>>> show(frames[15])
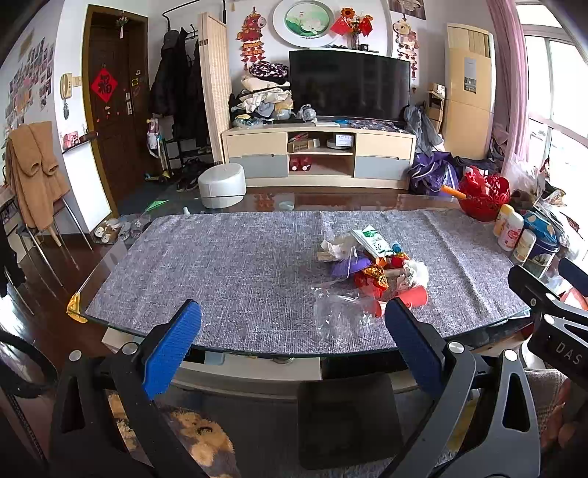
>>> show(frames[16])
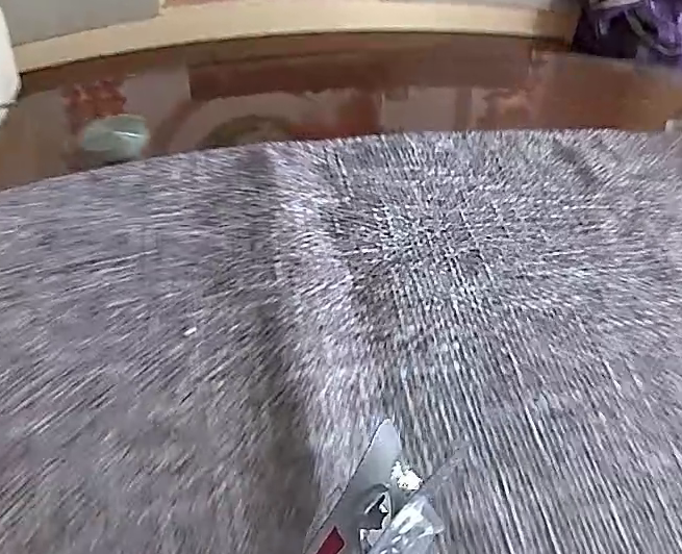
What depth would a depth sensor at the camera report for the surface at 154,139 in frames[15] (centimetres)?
174.7 cm
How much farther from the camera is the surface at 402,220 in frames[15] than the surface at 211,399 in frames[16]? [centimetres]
32.2 cm
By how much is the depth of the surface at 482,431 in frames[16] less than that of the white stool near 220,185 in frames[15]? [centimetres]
106.4 cm
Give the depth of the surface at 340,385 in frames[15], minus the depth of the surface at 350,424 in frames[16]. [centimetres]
14.3 cm
